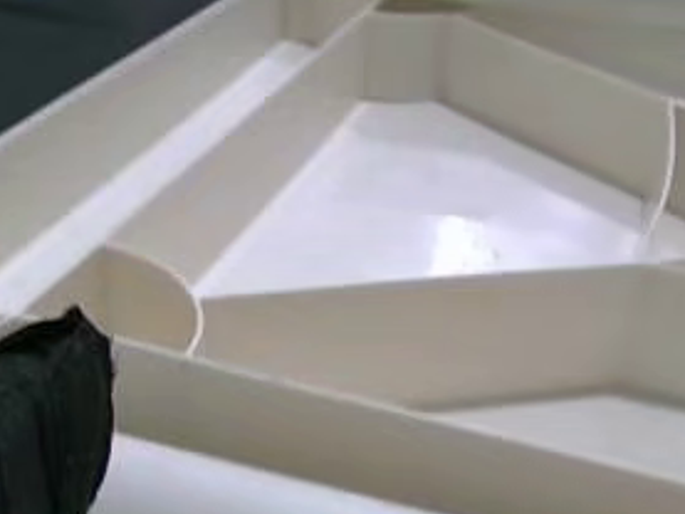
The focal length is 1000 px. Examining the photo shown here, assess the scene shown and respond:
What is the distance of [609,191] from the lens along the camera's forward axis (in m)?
0.287

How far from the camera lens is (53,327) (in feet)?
0.319

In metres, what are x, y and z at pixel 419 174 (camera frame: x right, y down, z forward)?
(0.022, -0.024, 0.290)

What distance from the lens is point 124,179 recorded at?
0.967 ft

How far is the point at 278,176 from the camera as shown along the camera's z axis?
10.85 inches

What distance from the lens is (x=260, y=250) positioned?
0.246m

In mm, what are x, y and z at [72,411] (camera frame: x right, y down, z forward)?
(-25, 14, 93)

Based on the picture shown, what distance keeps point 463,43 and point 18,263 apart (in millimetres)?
157

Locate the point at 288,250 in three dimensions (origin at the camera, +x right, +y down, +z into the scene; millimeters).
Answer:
(-14, -2, 247)

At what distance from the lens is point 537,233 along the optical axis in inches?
10.33

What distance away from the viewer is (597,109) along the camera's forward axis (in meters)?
0.290

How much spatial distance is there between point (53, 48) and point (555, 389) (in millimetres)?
256

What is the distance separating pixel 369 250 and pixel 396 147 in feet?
0.216

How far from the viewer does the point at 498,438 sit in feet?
0.511

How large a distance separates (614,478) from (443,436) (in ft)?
0.089

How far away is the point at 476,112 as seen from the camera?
1.070 feet
